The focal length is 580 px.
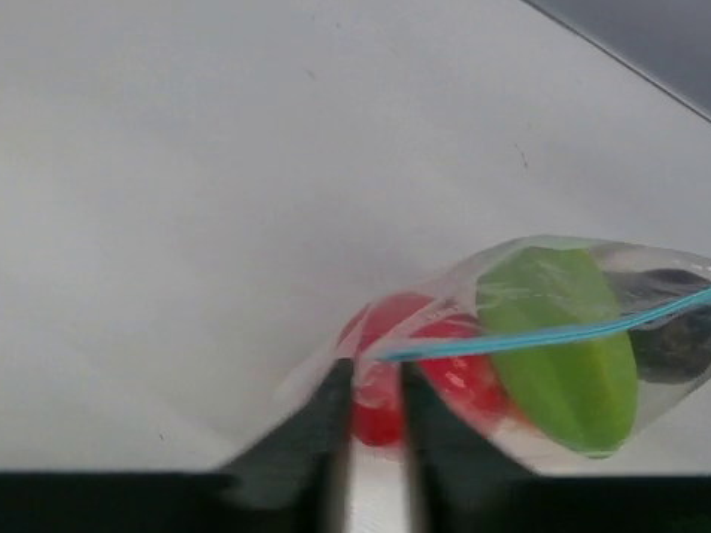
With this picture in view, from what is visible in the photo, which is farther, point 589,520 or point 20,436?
point 20,436

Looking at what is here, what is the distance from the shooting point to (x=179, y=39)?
0.455 m

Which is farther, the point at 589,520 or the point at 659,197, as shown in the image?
the point at 659,197

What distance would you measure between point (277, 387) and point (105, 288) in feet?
0.404

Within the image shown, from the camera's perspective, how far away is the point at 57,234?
37.4cm

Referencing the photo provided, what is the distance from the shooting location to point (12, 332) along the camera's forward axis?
0.345m

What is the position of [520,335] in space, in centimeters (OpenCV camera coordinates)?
(6.4, 2.7, 21.9)

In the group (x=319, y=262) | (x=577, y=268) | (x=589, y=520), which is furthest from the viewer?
(x=319, y=262)

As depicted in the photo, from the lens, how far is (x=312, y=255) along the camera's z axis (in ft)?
1.333

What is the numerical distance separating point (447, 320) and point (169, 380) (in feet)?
0.639

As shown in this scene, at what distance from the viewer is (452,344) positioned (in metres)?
0.225

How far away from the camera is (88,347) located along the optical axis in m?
0.350

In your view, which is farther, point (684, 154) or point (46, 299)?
point (684, 154)

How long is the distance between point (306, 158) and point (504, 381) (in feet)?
0.860

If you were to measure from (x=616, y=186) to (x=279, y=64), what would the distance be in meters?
0.301

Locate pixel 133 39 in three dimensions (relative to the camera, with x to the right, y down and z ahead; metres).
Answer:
(-0.163, -0.167, 0.446)

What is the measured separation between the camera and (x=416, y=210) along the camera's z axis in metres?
0.440

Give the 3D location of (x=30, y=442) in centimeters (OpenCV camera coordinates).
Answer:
(-17.9, 9.8, 32.4)

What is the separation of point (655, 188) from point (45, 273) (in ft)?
1.592

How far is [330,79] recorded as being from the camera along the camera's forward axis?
472 mm

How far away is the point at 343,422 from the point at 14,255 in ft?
1.092

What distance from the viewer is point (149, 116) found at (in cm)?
42.2

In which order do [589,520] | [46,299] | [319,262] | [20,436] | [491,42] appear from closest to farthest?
1. [589,520]
2. [20,436]
3. [46,299]
4. [319,262]
5. [491,42]
